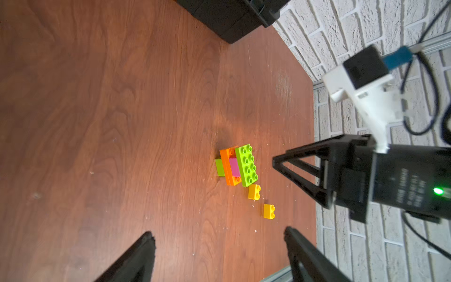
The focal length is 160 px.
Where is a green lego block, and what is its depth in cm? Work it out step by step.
Pixel: (245, 158)
Endpoints: (242, 145), (250, 184)
Span in pixels = √((250 - 242)² + (184 - 145)²) = 40 px
Physical span ≈ 6.6 cm
Distance from the camera = focal length × physical span / span in pixels = 160 × 6.6 / 40 = 26.4 cm
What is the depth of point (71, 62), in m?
0.184
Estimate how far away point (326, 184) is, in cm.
17.3
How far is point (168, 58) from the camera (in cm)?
26.8
